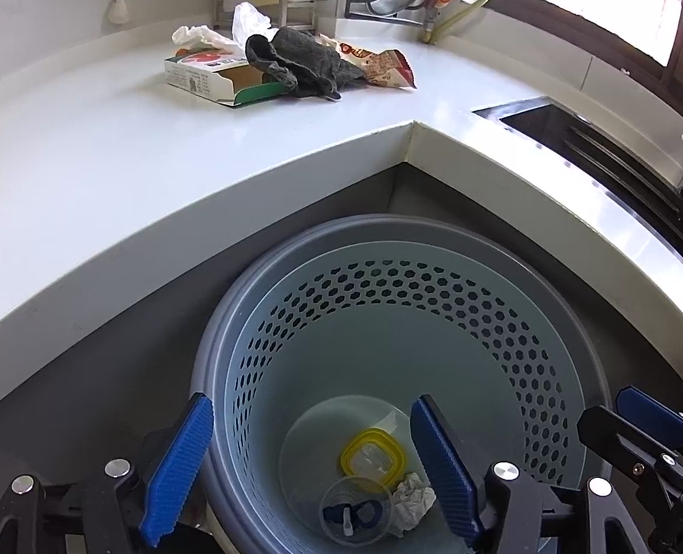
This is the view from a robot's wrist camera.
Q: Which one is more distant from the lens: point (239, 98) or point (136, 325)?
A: Point (239, 98) is the more distant one.
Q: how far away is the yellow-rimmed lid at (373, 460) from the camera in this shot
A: It's about 37.2 cm away.
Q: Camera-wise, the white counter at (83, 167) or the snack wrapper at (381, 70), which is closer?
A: The white counter is in front.
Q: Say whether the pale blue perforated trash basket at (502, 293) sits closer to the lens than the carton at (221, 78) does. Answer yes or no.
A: no
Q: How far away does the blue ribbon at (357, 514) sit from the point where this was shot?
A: The camera is 30.9 cm from the blue ribbon at (357, 514).
